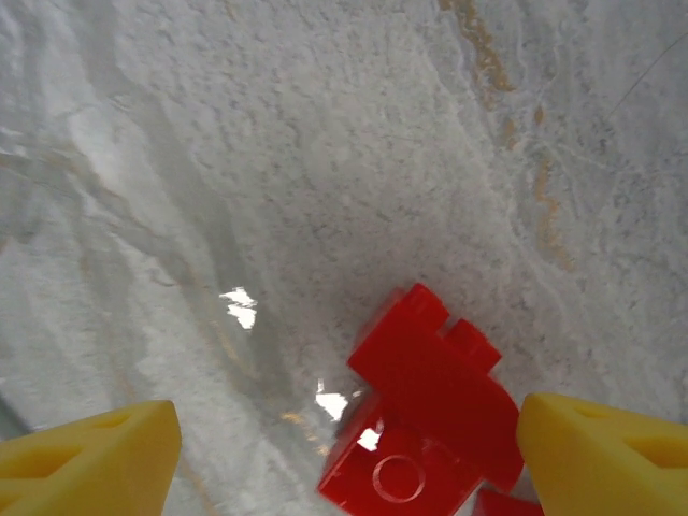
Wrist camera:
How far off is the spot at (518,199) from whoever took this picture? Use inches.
It's 4.8 in away.

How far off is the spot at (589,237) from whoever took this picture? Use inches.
It's 4.7 in away.

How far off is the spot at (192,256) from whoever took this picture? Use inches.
It's 5.3 in away.

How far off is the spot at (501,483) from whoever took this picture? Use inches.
It's 3.8 in away.

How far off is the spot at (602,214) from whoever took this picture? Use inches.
It's 4.6 in away.

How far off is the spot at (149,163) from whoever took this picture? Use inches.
It's 5.3 in away.

